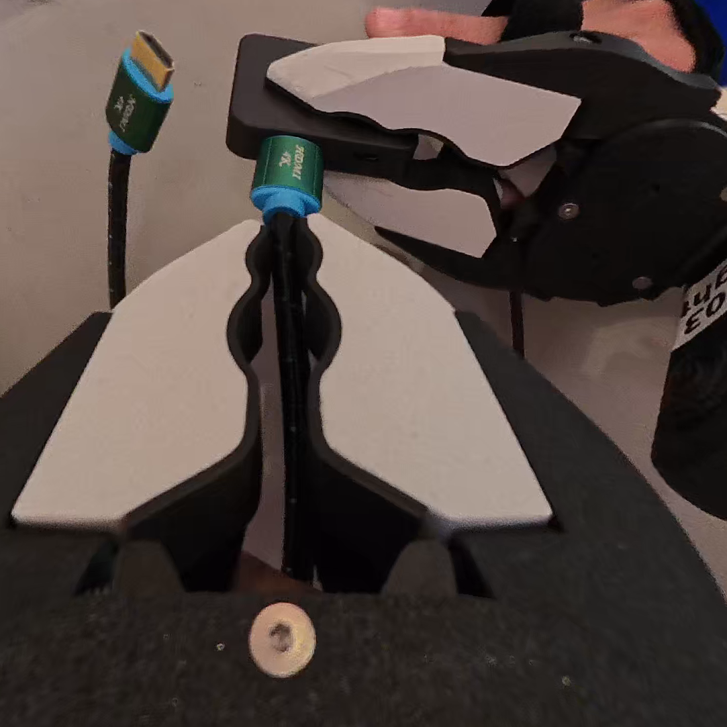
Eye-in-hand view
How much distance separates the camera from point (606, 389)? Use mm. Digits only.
274
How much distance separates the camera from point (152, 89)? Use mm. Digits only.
119
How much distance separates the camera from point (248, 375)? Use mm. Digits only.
82
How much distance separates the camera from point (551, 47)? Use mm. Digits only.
137
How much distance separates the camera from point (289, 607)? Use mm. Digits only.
56
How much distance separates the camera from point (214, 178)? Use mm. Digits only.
272
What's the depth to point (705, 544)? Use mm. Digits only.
263
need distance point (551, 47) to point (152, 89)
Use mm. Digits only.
105
